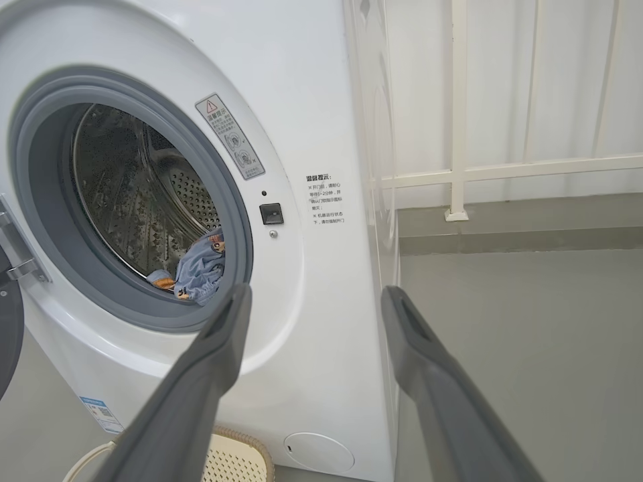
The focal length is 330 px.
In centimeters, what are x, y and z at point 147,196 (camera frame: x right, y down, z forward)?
(-36.0, -9.2, 66.0)

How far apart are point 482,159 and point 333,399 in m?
0.86

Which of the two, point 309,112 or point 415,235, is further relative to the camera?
point 415,235

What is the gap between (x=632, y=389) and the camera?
0.53 m

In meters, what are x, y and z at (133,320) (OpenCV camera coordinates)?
(-0.261, 0.111, 0.443)

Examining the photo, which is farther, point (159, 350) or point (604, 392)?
point (604, 392)

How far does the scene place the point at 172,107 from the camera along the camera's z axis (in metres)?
0.29

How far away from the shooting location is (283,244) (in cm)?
33.0

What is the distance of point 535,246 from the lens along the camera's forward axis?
0.95 m

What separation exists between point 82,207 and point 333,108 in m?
0.42

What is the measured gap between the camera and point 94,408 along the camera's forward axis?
0.55 m

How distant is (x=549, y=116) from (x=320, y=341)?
93.8 cm

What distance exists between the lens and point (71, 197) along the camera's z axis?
0.43m

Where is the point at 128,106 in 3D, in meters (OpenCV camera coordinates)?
(-0.181, -0.126, 0.295)

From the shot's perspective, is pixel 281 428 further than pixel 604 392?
No

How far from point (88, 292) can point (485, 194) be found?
3.569 ft

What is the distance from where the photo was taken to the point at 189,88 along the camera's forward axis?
27.9cm

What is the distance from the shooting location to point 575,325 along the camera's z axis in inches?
27.20

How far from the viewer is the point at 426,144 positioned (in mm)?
979

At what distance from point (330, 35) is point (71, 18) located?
23.6 centimetres

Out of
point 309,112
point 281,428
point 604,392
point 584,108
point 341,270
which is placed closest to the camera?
point 309,112

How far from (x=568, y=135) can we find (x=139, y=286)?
1107mm

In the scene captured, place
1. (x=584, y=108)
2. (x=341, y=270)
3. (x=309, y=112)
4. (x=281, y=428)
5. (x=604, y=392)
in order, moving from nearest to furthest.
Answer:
1. (x=309, y=112)
2. (x=341, y=270)
3. (x=281, y=428)
4. (x=604, y=392)
5. (x=584, y=108)
